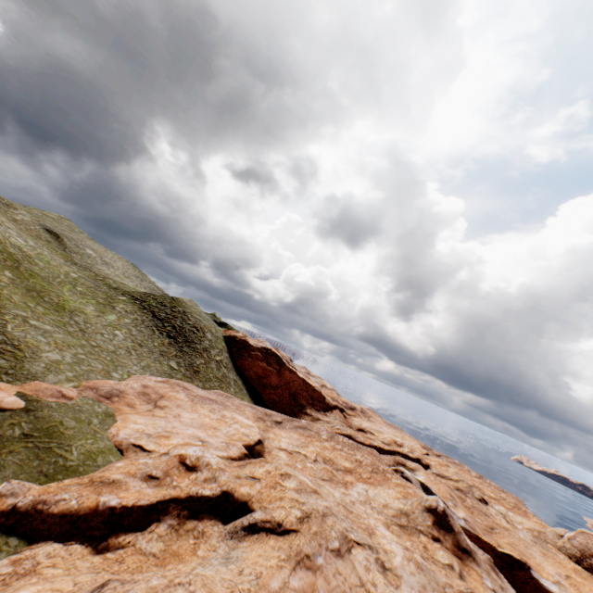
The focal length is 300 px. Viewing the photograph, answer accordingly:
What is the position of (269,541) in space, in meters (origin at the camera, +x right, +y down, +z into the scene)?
(-1.51, 13.50, 16.33)

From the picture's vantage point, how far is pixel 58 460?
17.3 meters

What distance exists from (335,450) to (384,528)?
12.2 meters

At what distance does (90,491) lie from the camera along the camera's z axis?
52.5 feet

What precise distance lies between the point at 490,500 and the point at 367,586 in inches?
2202

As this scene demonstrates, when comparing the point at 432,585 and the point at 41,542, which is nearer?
the point at 41,542

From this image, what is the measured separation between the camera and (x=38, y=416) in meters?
19.0

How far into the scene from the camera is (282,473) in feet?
71.8

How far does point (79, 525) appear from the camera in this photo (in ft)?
48.0

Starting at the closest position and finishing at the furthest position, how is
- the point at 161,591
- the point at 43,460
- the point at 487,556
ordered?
the point at 161,591 → the point at 43,460 → the point at 487,556

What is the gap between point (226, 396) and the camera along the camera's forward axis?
37.8m

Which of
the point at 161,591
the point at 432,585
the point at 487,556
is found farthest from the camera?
the point at 487,556

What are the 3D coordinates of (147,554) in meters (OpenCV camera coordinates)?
(-7.22, 12.53, 14.40)

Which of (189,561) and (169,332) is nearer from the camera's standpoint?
(189,561)

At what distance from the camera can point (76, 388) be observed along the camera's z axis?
23.3 metres

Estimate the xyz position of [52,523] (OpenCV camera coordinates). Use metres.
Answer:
(-11.82, 11.01, 14.35)

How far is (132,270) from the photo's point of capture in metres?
77.8

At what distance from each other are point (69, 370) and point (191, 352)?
18.9m

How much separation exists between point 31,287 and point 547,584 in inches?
2435

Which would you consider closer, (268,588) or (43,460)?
(268,588)

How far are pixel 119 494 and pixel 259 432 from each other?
17.6 m

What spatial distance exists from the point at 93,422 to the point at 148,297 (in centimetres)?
3055

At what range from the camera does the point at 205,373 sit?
42.1 metres
